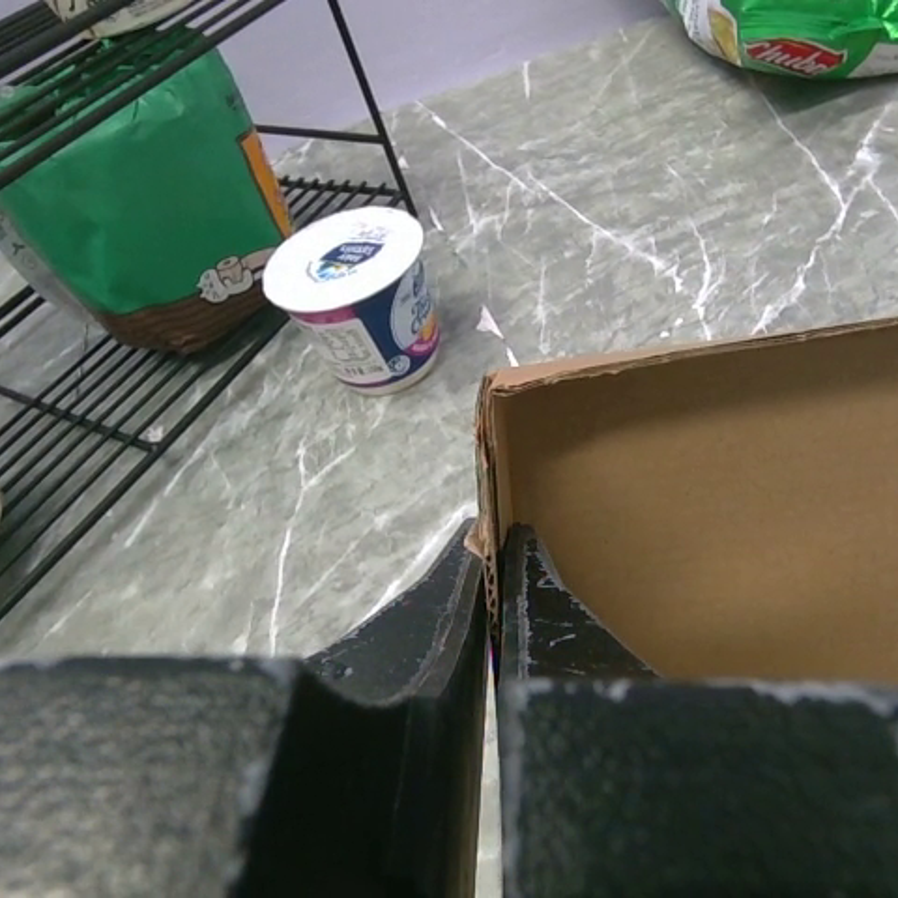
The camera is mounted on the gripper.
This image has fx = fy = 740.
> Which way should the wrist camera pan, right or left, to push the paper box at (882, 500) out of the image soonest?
left
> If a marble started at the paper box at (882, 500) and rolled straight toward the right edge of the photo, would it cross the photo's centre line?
no
